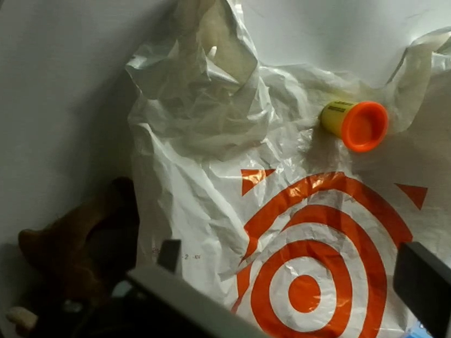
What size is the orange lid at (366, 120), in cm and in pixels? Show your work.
Real size ≈ 5.2 cm
Endpoints: (352, 150), (376, 102)
Size in the image = sqrt((376 - 352)^2 + (150 - 102)^2) = 54 px
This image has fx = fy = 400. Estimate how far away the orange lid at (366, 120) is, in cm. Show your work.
Depth = focal length * real size / size in the image = 400 * 5.2 / 54 = 38.5 cm
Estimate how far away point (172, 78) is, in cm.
32.8
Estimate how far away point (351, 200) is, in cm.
47.4
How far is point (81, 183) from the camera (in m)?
0.39
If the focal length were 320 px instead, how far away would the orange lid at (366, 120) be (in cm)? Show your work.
Depth = focal length * real size / size in the image = 320 * 5.2 / 54 = 30.8 cm
